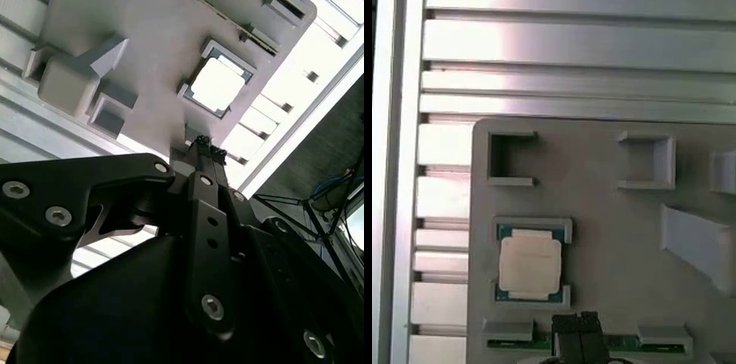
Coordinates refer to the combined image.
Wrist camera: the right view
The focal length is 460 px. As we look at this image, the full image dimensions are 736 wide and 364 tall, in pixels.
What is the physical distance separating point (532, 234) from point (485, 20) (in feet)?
0.55

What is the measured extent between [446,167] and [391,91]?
2.83 inches

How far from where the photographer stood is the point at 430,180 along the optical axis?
348 millimetres

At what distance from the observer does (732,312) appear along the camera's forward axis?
347 mm

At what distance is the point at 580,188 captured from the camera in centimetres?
34.2

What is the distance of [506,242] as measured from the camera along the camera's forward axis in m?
0.33

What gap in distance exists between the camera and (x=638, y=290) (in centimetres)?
34.5

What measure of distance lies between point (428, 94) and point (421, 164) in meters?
0.05

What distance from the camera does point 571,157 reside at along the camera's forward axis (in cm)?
34.2

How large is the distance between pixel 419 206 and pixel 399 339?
101mm

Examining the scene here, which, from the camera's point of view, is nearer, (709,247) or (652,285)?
(709,247)

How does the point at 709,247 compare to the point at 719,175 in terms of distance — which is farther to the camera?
the point at 719,175

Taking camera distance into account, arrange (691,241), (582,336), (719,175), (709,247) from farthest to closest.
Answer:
(719,175), (691,241), (709,247), (582,336)

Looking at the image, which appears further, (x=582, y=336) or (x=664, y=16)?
(x=664, y=16)

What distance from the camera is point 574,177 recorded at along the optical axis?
34.2 cm

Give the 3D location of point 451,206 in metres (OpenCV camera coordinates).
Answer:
(-0.078, 0.019, 0.349)

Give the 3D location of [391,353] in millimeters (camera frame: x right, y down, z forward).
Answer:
(-124, 130, 355)

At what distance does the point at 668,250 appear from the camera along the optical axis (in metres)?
0.34

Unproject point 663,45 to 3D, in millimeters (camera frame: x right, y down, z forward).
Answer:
(83, -104, 346)

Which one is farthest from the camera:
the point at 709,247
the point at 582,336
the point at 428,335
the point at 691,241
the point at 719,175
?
the point at 428,335

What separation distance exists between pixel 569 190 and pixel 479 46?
0.423 ft

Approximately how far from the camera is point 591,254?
1.126 ft

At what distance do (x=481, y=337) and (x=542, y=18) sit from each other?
238 mm
